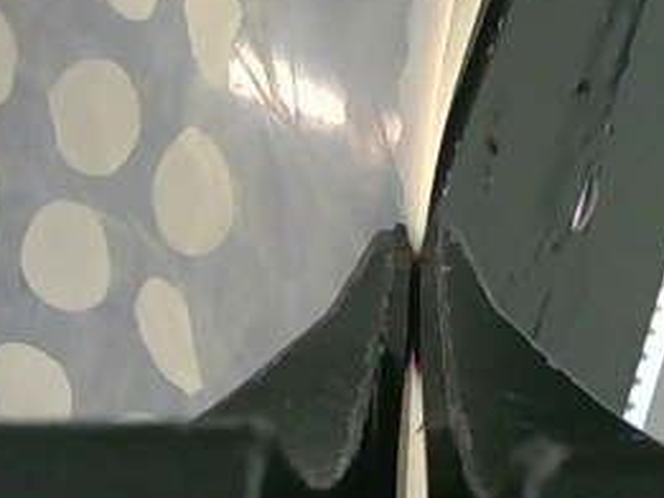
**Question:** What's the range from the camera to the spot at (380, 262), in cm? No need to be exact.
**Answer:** 13 cm.

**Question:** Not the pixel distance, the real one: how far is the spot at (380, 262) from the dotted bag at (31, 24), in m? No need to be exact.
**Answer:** 0.22 m.

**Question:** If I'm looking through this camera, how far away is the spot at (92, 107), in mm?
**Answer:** 314 mm.

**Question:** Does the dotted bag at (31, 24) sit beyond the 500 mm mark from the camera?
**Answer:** Nope.

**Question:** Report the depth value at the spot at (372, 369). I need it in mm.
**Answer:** 96 mm.

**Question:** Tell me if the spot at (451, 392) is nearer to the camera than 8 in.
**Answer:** Yep.

